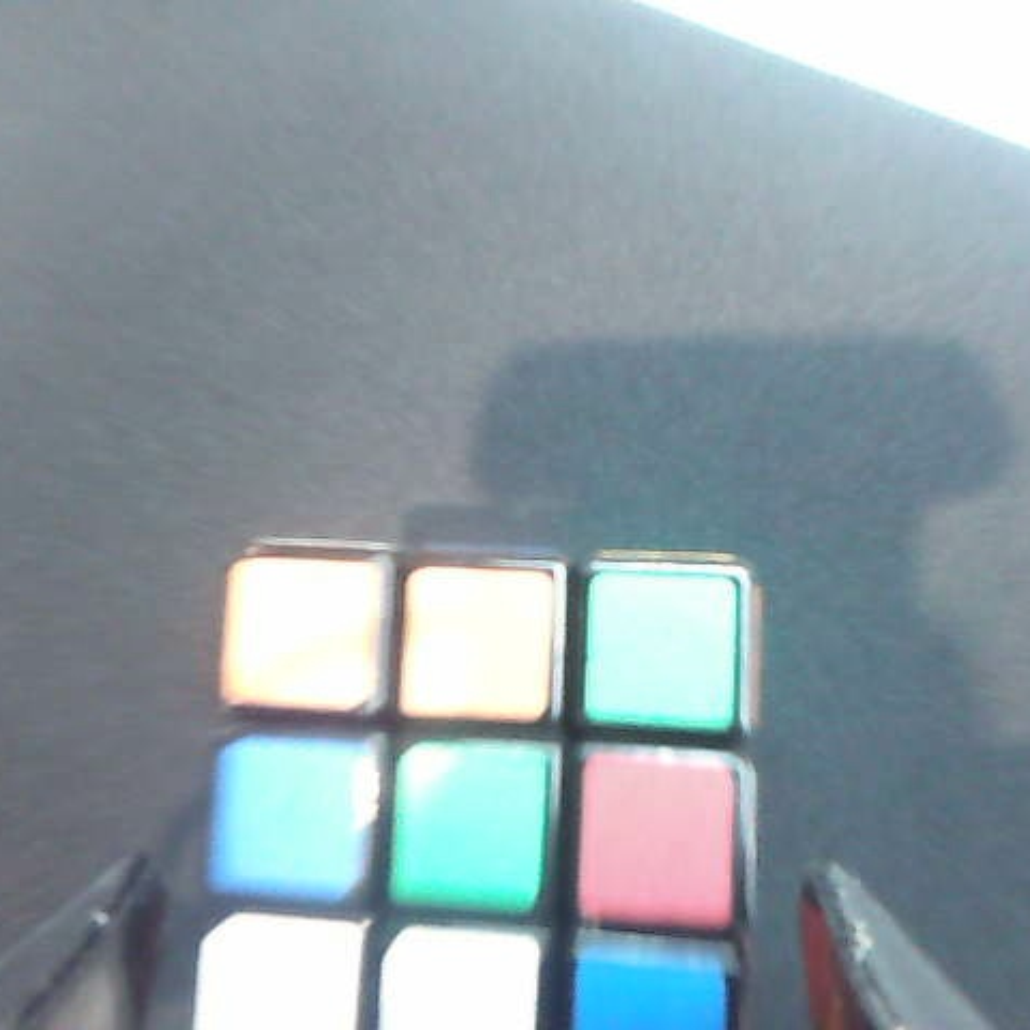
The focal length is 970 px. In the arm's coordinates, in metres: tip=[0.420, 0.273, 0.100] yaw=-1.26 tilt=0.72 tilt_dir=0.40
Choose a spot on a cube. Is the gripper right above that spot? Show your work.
Cube: at (486, 732)
Where the gripper would land: (497, 882)
Gap right in the picture ≈ -0.002 m
Gap up in the picture ≈ 0.014 m
Picture right, in the arm's axes = (cos(yaw), sin(yaw)) = (cos(-1.26), sin(-1.26)) = (0.306, -0.952)
Picture up, in the arm's axes = (-sin(yaw), cos(yaw)) = (0.952, 0.306)
Move = gap right × picture right + gap up × picture up = -0.002 × (0.306, -0.952) + 0.014 × (0.952, 0.306) = (0.013, 0.006) m
Target = tip + move = (0.420, 0.273) + (0.013, 0.006) = (0.433, 0.279) m
Distance to move = √(0.013² + 0.006²) = 0.014 m
Lined up (within 0.02 m)? 0.014 < 0.02, so yes
